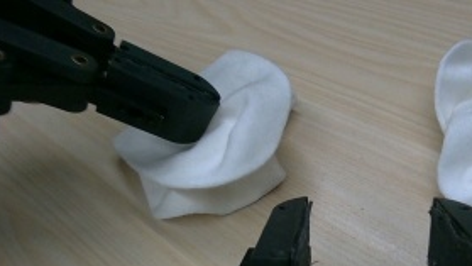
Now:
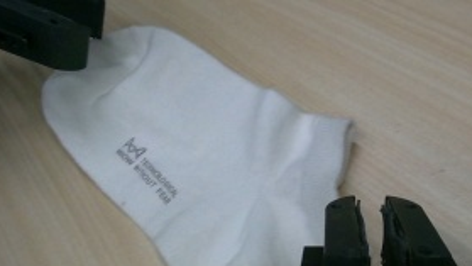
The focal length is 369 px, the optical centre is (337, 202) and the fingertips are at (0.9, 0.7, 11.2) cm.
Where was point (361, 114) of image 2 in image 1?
[291, 167]
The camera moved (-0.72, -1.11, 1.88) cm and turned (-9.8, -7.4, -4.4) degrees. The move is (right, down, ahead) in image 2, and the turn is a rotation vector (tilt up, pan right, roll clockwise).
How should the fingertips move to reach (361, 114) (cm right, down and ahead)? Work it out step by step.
In image 1: (291, 167)
Lens distortion: small
Without the rotation = (291, 167) rotated by (9.8, 7.4, 4.4) degrees = (344, 100)
Shift in x = 344 - 361 = -17 px
Pixels from centre = 344 - 337 = 7 px
Depth = (focal length * move right - pixels from centre * move ahead) / shift = (369 * (-0.72) - 7 * 1.88) / (-17) = (-265.68 - 13.16) / (-17) = -278.84 / (-17) = 16.4 cm
Right of the camera = (x - centre x) * depth / focal length = (361 - 337) * 16.4 / 369 = 1.1 cm
Down from the camera = (y - centre y) * depth / focal length = (114 - 202) * 16.4 / 369 = -3.9 cm
Offset = (right, down, depth) - fingertips = (1.1, -3.9, 16.4) - (0.9, 0.7, 11.2) = (0.2, -4.6, 5.2) cm
Between the fingers? no
